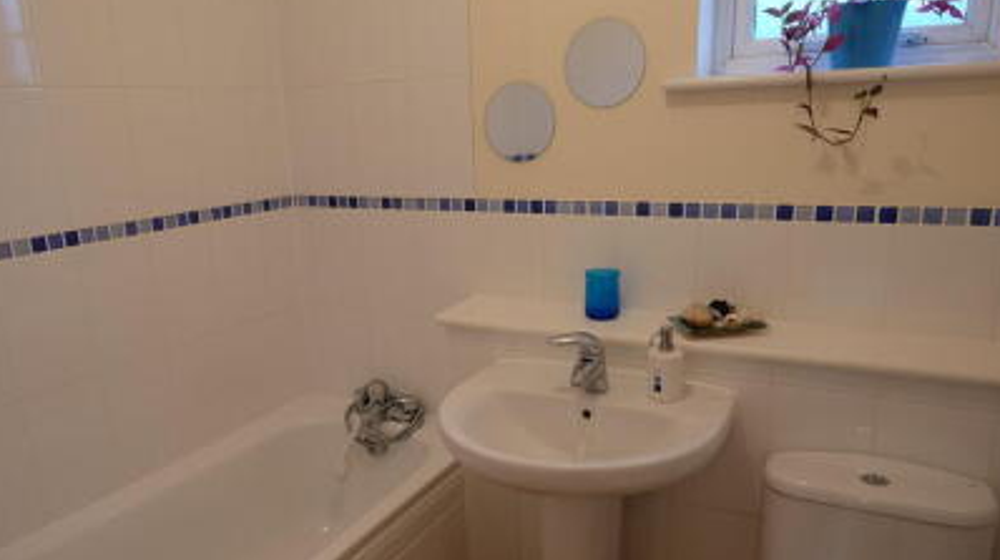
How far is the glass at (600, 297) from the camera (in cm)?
172.6
